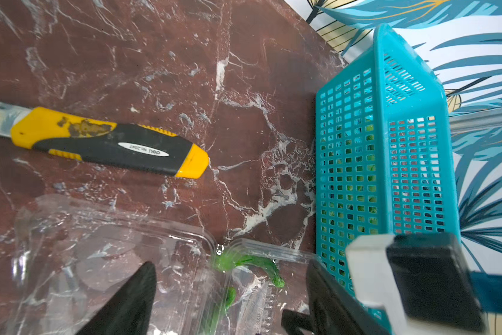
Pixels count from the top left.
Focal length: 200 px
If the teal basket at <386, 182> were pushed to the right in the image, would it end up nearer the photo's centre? no
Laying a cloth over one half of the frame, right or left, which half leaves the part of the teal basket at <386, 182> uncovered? left
